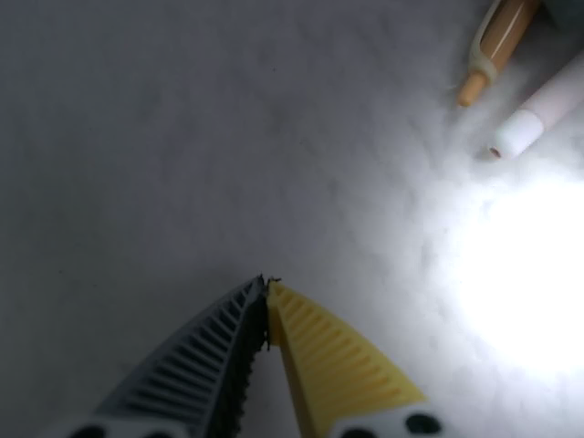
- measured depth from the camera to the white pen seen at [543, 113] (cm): 15.8
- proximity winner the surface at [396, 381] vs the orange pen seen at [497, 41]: surface at [396, 381]
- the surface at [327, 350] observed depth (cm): 10.2
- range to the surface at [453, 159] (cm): 17.1
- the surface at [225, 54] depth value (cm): 19.4
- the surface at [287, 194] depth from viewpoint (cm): 18.0
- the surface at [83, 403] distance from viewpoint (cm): 18.0
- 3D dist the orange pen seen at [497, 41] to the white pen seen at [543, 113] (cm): 3.5
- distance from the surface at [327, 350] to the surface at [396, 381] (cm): 1.8
